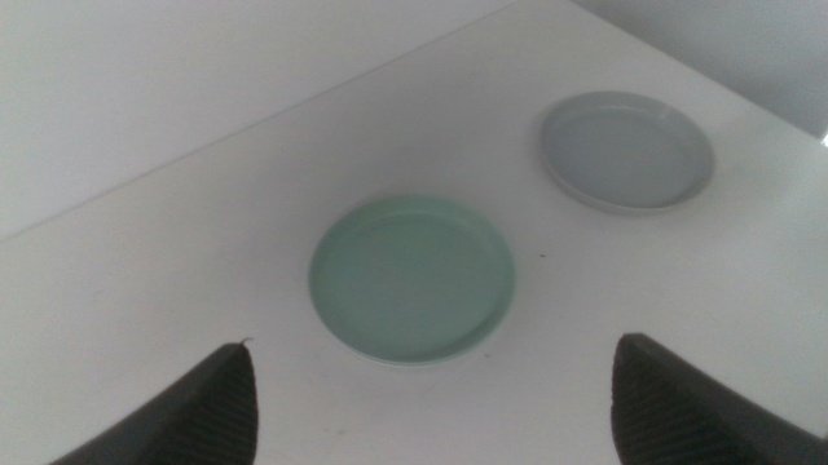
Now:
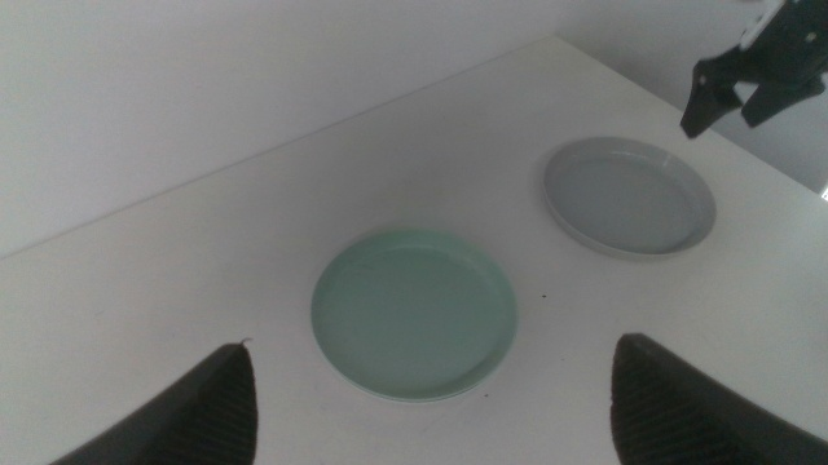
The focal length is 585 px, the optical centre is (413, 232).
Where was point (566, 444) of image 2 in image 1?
[567, 401]
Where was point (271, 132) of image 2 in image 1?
[259, 101]
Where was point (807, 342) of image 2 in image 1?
[808, 290]
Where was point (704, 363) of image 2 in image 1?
[704, 315]
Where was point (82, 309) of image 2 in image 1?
[79, 288]
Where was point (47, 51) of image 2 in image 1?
[23, 27]
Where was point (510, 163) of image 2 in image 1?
[505, 122]
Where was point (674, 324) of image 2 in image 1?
[674, 278]
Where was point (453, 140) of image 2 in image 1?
[446, 101]
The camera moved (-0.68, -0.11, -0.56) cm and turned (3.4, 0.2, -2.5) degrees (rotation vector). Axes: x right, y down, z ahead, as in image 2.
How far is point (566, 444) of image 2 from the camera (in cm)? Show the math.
In image 1: (567, 401)
Lens distortion: small
Corrected for the turn = (567, 401) rotated by (-3.4, -0.2, 2.5) degrees = (559, 446)
Parallax in x = 559 - 566 = -7 px, too small to triangulate
Estimated depth ~ 47.9 cm
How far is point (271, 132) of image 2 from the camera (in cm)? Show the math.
In image 1: (259, 101)
Lens distortion: small
Corrected for the turn = (259, 101) rotated by (-3.4, -0.2, 2.5) degrees = (264, 130)
Parallax in x = 264 - 271 = -7 px, too small to triangulate
Estimated depth ~ 69.4 cm
